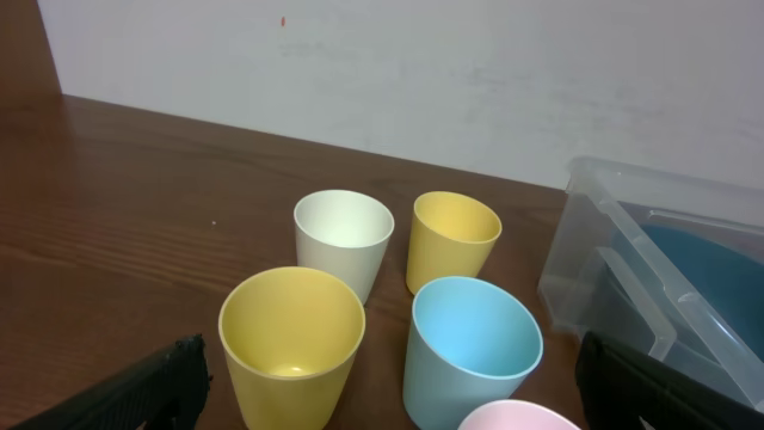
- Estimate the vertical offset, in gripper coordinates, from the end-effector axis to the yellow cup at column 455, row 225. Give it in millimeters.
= down by 93
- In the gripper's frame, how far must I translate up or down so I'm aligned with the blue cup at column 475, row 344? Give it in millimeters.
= down by 129
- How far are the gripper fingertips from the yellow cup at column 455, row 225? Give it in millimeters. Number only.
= 273
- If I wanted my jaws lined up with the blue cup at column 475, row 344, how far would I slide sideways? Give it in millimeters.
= right by 65
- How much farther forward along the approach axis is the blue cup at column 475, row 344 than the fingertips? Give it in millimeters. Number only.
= 134
